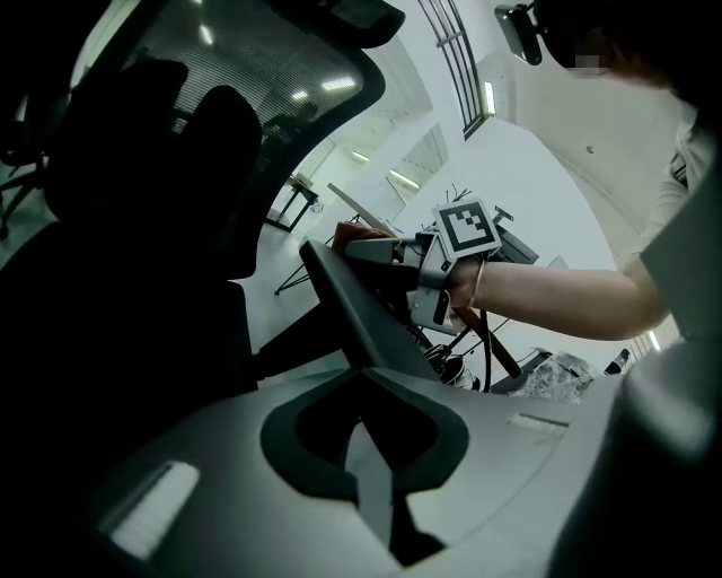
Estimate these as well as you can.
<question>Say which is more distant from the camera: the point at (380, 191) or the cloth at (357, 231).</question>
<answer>The point at (380, 191), by depth.</answer>
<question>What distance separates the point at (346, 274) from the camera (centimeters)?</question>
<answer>Looks like 19.1 cm.</answer>
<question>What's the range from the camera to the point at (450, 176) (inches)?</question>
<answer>81.4 in or so.</answer>
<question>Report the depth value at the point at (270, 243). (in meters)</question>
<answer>The depth is 1.431 m.</answer>
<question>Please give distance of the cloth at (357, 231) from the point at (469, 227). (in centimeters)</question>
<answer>Approximately 14.3 cm.</answer>
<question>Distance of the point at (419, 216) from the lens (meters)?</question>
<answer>Looks like 2.242 m.</answer>
